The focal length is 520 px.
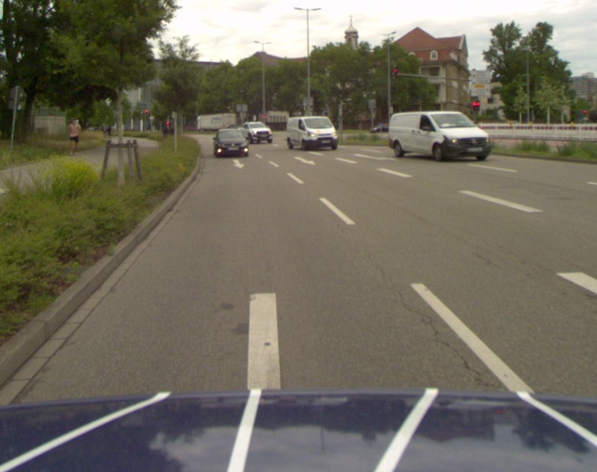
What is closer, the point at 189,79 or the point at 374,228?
the point at 374,228

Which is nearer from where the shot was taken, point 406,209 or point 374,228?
point 374,228

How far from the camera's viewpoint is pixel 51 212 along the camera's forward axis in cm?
678

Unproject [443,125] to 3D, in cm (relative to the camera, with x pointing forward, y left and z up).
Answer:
(2096, -573, 447)

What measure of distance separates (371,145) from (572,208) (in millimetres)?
23625

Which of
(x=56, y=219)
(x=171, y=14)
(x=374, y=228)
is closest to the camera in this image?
(x=56, y=219)

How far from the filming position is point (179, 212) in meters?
10.3

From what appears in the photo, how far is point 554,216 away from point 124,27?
27.6ft

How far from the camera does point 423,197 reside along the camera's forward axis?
452 inches

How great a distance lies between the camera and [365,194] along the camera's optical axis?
12158mm

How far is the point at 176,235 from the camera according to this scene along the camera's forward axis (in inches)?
318

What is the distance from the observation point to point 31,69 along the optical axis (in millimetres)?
25703

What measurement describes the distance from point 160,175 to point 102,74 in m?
4.28

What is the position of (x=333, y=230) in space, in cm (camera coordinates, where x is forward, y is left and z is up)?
(829, -49, 11)

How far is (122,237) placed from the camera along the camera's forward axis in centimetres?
731

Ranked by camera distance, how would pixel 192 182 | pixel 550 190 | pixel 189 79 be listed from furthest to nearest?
pixel 189 79
pixel 192 182
pixel 550 190

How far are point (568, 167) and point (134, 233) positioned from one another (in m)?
14.4

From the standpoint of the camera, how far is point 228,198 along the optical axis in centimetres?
1210

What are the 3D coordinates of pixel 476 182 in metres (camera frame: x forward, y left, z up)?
(13.85, -4.51, 1.44)

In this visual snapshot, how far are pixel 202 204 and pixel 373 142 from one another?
23670mm

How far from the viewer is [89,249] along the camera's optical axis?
5822 millimetres

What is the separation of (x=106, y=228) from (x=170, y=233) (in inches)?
68.4

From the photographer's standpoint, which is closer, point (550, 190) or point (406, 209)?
point (406, 209)
